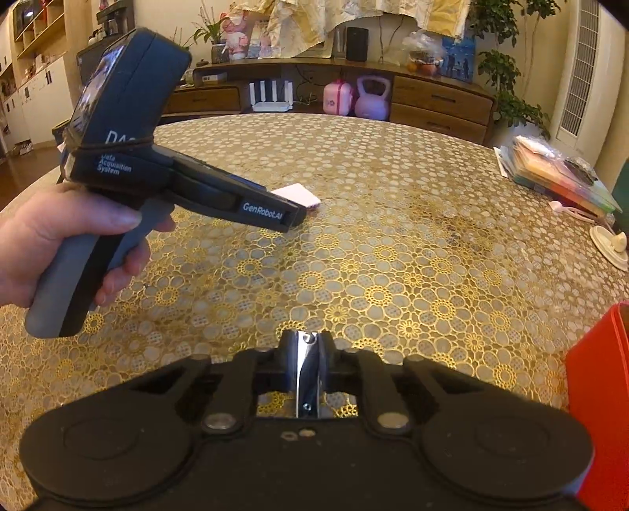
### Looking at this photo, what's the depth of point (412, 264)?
220 mm

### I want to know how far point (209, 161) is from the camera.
348 mm

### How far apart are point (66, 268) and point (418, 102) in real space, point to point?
1463 mm

